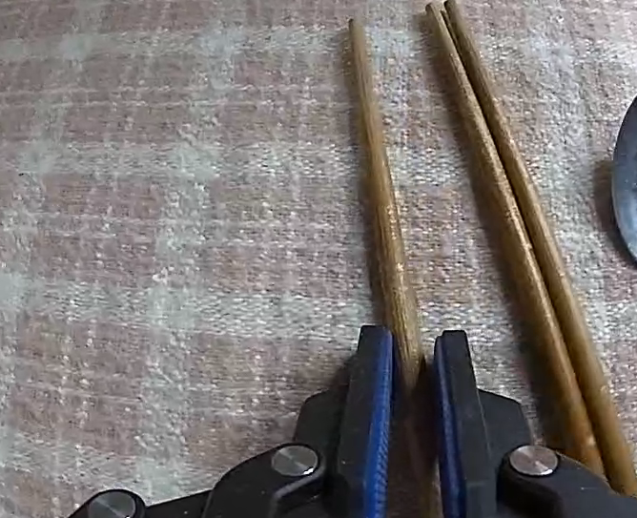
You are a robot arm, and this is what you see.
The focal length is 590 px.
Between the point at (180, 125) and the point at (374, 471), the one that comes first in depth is the point at (374, 471).
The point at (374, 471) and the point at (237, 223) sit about 7.7 centimeters from each other.
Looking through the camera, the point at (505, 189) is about 13.4 centimeters away.
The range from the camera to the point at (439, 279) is 13.2 centimeters.
